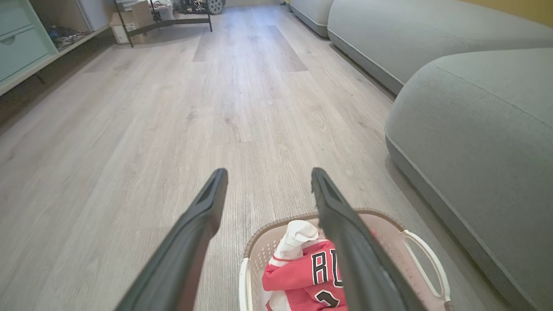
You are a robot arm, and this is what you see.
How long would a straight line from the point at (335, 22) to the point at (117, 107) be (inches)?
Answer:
55.9
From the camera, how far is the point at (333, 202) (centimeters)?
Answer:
8.4
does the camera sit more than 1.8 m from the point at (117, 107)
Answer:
no
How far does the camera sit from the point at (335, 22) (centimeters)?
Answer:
142.3
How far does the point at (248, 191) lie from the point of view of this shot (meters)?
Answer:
0.630
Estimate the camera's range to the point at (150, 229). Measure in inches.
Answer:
21.6
